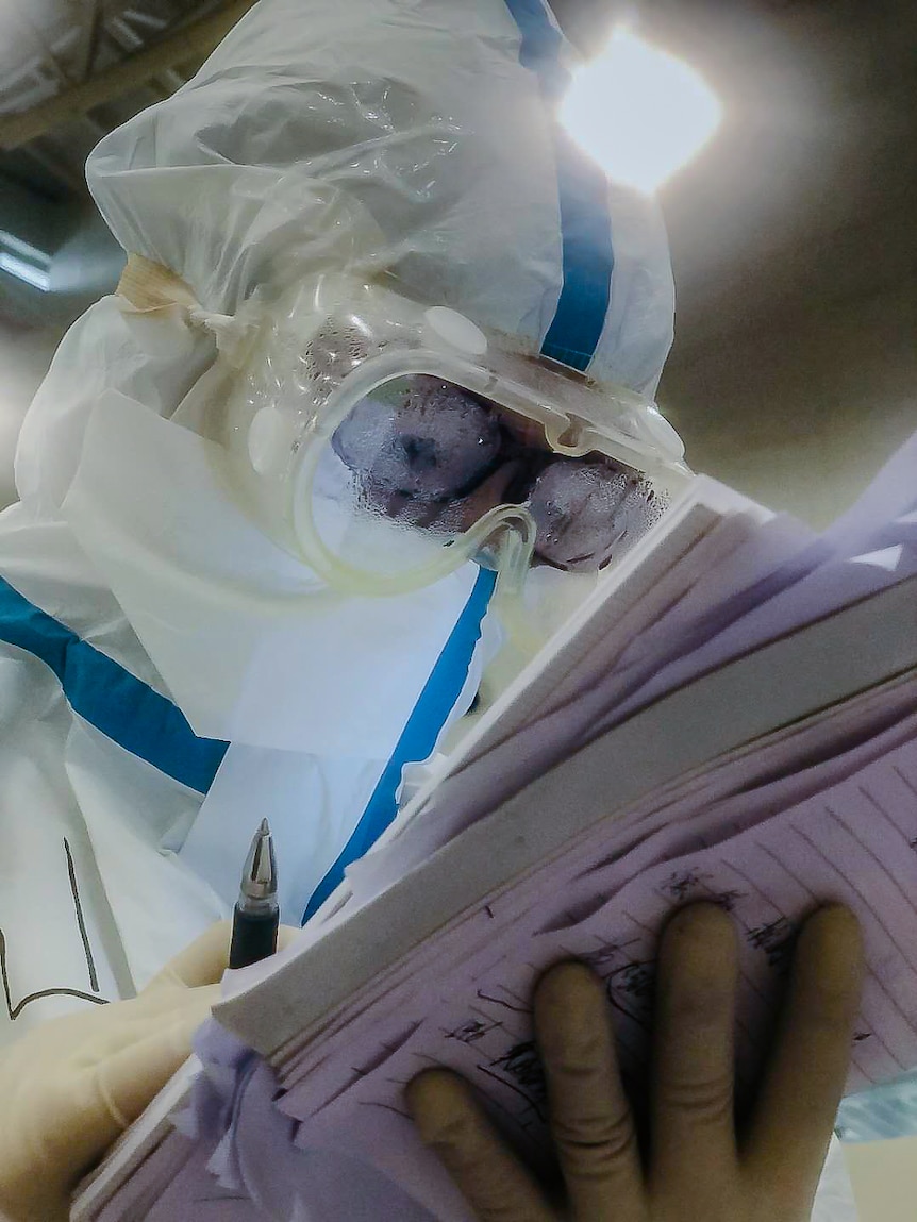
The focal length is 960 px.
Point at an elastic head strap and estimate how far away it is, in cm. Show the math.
Pixel: (153, 286)
Edge pixels: (121, 272), (198, 305)
Apparent span = √((198 − 121)² + (305 − 272)²) = 84 px
Physical span ≈ 3.0 cm
Distance from the camera = focal length × physical span / apparent span = 960 × 3.0 / 84 = 34.3 cm
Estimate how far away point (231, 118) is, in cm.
32.6
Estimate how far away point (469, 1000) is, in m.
0.17
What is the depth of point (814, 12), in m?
0.41
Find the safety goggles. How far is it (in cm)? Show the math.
Pixel: (433, 446)
Edge pixels: (223, 402), (671, 494)
Apparent span = √((671 − 223)² + (494 − 402)²) = 457 px
Physical span ≈ 16.5 cm
Distance from the camera = focal length × physical span / apparent span = 960 × 16.5 / 457 = 34.7 cm
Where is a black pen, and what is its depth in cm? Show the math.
Pixel: (255, 904)
Edge pixels: (246, 967), (265, 819)
Apparent span = √((265 − 246)² + (967 − 819)²) = 149 px
Physical span ≈ 3.4 cm
Distance from the camera = focal length × physical span / apparent span = 960 × 3.4 / 149 = 21.9 cm
